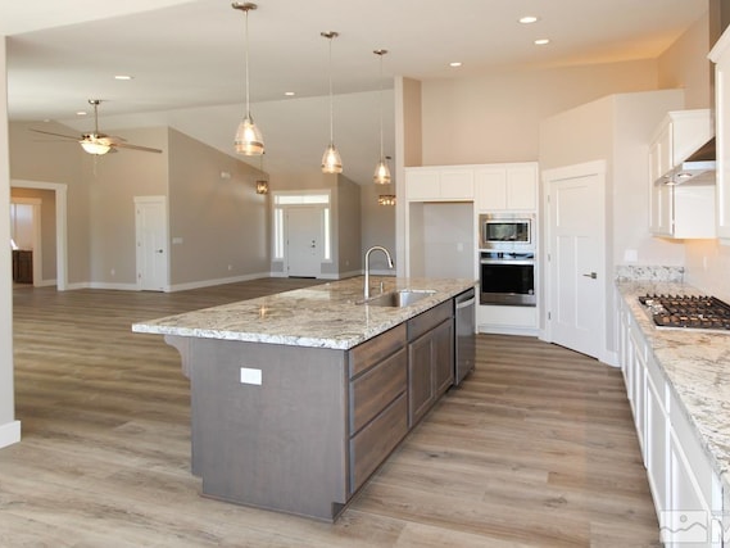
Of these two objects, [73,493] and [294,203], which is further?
[294,203]

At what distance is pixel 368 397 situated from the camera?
9.44 feet

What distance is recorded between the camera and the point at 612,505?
108 inches

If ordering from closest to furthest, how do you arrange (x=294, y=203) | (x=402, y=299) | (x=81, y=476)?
(x=81, y=476)
(x=402, y=299)
(x=294, y=203)

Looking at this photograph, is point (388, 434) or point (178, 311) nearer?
point (388, 434)

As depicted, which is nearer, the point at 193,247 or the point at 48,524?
the point at 48,524

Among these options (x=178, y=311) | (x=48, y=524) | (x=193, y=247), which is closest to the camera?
(x=48, y=524)

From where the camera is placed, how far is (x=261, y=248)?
617 inches

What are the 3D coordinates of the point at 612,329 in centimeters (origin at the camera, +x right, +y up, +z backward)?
(255, -57, -553)

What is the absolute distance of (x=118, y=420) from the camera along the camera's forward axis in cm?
422

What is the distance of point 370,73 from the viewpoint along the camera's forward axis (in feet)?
23.1

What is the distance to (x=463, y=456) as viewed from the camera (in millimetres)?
3402

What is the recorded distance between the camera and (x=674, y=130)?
366cm

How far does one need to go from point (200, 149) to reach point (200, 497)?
11333 millimetres

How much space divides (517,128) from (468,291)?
3249 mm

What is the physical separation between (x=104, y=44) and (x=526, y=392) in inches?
212

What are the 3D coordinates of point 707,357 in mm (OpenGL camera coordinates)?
(1398, -340, -2179)

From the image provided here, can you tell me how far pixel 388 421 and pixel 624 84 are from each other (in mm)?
5687

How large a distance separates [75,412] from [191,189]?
9242 mm

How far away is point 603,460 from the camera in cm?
328

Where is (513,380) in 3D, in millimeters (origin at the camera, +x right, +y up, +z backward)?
(1392, -995, -5048)

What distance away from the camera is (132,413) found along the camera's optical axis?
4.36 metres

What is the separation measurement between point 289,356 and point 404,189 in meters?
4.98
